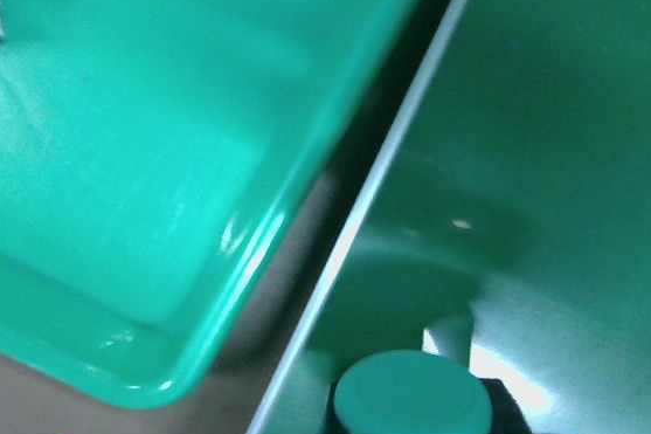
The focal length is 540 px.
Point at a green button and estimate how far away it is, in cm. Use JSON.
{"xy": [402, 401], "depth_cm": 12.4}
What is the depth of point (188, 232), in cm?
21.8
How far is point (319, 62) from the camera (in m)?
0.197
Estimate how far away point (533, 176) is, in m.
0.146
